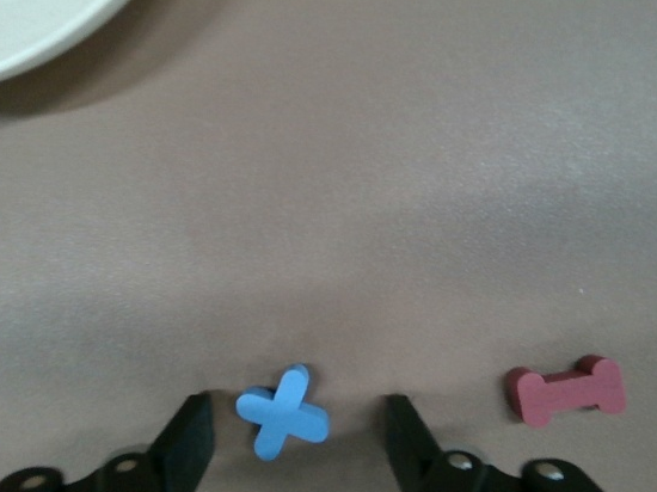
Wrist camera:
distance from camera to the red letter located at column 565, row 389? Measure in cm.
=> 14.2 cm
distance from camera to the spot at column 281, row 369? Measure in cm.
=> 15.4 cm
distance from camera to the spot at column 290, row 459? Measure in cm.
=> 15.3 cm
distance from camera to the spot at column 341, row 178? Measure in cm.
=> 15.5 cm
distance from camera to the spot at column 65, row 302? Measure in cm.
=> 15.7 cm
